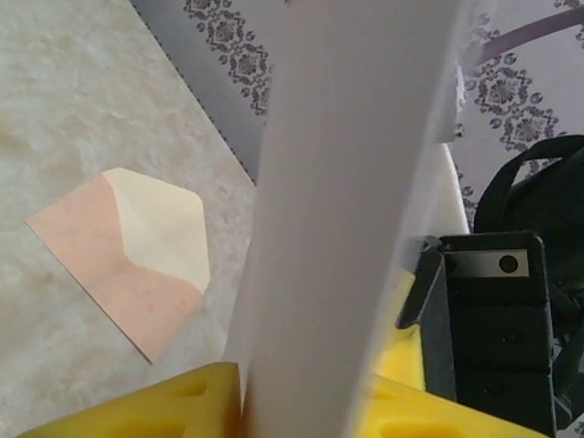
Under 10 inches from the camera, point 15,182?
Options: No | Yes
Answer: No
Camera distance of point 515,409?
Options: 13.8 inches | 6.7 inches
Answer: 6.7 inches
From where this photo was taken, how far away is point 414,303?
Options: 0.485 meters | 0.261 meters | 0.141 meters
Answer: 0.141 meters
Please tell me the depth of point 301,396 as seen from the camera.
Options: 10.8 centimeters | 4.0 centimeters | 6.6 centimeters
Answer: 6.6 centimeters
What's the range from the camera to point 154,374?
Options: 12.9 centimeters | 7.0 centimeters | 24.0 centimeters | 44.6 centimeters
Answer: 44.6 centimeters
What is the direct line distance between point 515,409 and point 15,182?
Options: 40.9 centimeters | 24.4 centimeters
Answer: 40.9 centimeters
